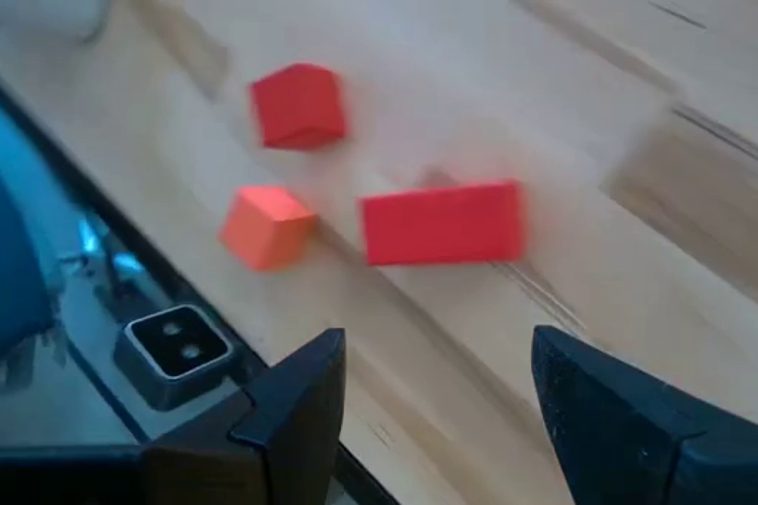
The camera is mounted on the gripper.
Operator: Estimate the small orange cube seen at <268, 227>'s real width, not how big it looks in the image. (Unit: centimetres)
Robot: 4.3 cm
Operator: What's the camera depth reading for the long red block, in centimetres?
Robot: 18.2 cm
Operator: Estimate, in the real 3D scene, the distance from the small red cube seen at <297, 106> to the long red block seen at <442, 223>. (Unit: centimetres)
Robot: 8.0 cm
